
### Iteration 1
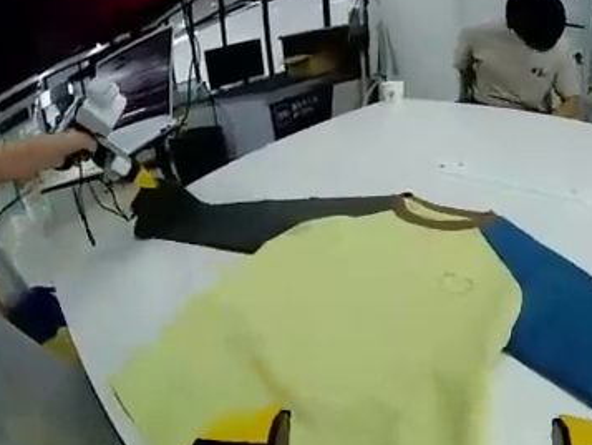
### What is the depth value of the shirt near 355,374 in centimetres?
24.7

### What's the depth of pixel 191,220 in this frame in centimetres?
58.1


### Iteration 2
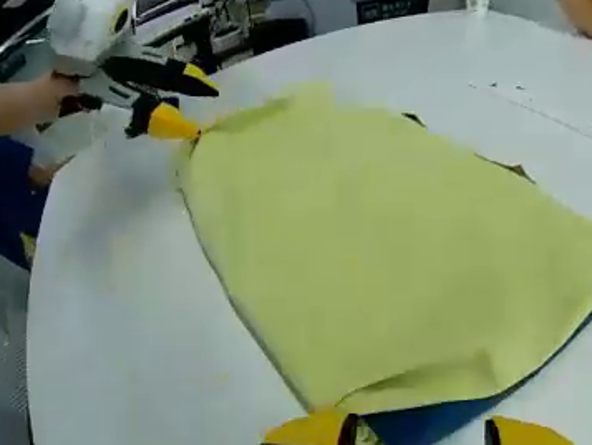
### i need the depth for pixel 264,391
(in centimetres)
16.2

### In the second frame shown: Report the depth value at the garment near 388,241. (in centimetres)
20.9

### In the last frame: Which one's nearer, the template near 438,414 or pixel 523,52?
template near 438,414

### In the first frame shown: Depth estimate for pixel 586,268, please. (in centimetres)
27.1

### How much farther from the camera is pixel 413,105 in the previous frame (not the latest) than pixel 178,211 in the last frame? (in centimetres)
76.8

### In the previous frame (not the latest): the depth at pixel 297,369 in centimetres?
26.6

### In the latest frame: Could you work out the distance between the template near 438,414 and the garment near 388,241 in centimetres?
11.1

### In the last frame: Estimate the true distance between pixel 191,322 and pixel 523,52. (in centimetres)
63.7

